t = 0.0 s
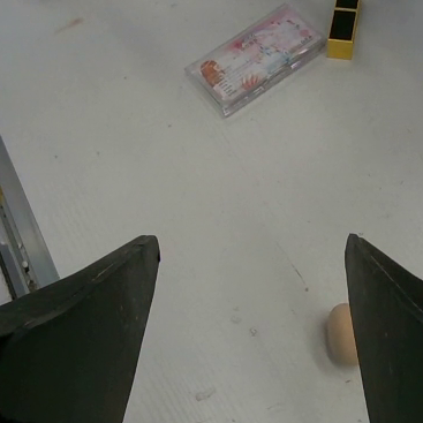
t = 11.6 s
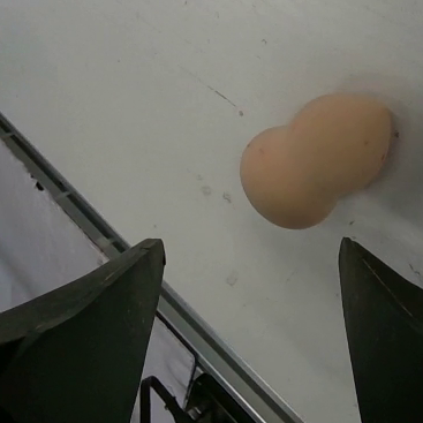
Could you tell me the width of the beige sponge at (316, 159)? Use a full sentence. The real-world width of the beige sponge at (316, 159) is close to 3.1 cm.
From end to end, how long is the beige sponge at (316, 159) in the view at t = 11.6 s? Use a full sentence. The maximum extent of the beige sponge at (316, 159) in the view at t = 11.6 s is roughly 5.6 cm.
